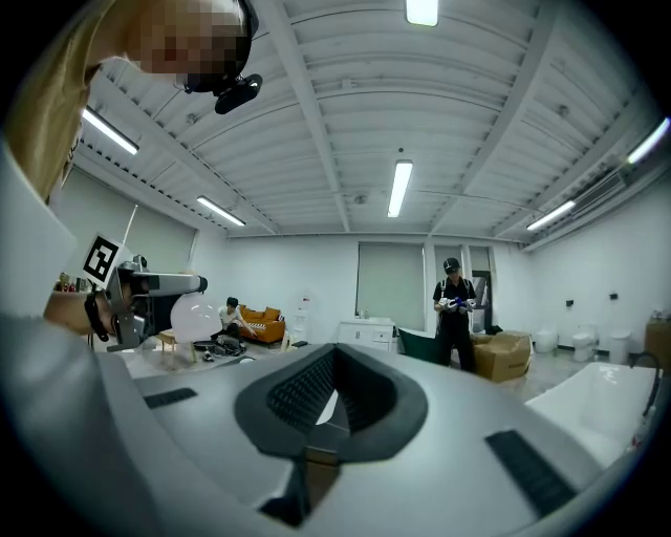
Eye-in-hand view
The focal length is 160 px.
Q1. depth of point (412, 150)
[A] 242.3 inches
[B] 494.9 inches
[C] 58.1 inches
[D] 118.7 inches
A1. C

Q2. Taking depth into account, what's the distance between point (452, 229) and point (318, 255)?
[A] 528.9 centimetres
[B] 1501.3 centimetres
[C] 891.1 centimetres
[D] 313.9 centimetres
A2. D

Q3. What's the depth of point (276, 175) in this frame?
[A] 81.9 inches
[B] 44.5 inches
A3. A

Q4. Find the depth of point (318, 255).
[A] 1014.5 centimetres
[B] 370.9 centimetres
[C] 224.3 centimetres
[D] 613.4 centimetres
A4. B

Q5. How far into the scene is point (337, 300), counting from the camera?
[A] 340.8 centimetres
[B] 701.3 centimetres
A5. A

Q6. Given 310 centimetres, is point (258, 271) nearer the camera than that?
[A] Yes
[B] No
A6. B

